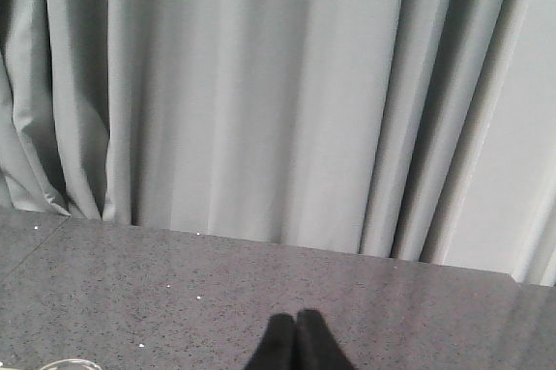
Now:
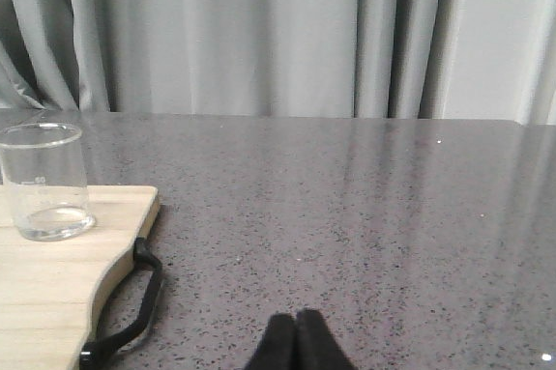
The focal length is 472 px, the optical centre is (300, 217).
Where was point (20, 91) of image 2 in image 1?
[49, 199]
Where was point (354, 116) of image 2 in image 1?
[359, 251]
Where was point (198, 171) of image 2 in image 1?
[205, 338]
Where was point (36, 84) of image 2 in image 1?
[65, 191]
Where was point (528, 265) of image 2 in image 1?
out of view
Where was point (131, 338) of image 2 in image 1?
out of view
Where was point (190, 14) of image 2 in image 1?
[218, 151]
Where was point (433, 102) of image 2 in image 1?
[436, 248]
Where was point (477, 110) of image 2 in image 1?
[477, 259]
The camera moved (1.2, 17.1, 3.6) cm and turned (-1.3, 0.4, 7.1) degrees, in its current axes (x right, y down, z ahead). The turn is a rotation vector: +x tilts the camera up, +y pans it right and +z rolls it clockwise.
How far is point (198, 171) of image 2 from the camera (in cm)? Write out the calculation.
Match in image 1: (205, 338)
Lens distortion: small
With the camera's turn undone = (205, 338) rotated by (1.3, -0.4, -7.1) degrees = (217, 338)
Shift in y = 338 − 171 = 167 px
Pixels from centre = 338 − 217 = 121 px
Depth = (focal length × move down − pixels from centre × move ahead) / shift = (472 × 17.1 − 121 × 3.6) / 167 = (8071.2 − 435.6) / 167 = 7635.6 / 167 = 45.7 cm
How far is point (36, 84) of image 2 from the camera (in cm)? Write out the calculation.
Match in image 1: (65, 191)
Lens distortion: small
With the camera's turn undone = (65, 191) rotated by (1.3, -0.4, -7.1) degrees = (59, 210)
Shift in y = 210 − 84 = 126 px
Pixels from centre = 210 − 217 = -7 px
Depth = (focal length × move down − pixels from centre × move ahead) / shift = (472 × 17.1 − (-7) × 3.6) / 126 = (8071.2 − (-25.2)) / 126 = 8096.4 / 126 = 64.3 cm
